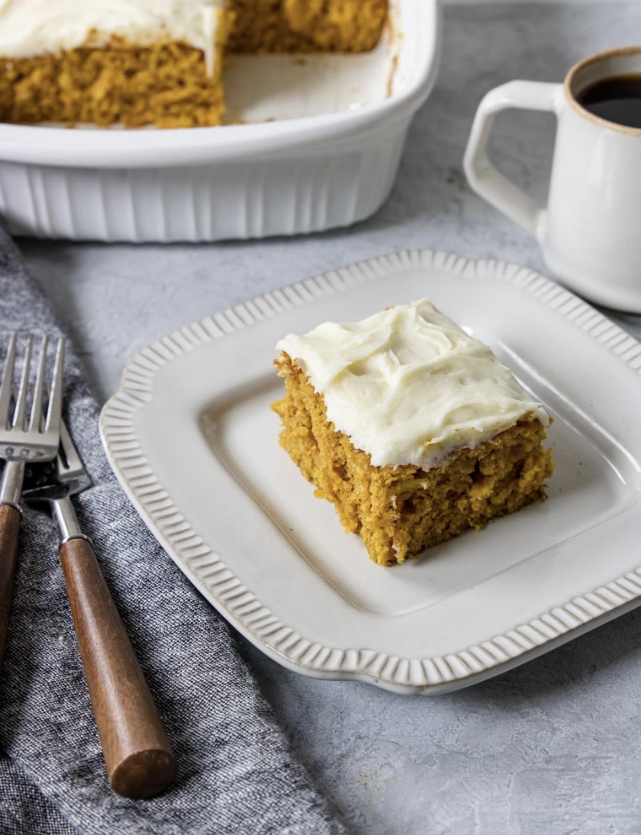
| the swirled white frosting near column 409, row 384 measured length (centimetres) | 9.8 |
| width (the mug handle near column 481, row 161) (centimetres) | 4.1 |
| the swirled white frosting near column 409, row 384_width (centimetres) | 5.9 |
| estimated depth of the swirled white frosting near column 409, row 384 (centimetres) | 54.3 |
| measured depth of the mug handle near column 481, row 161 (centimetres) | 68.6 |
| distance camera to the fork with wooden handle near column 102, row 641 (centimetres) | 49.7 |
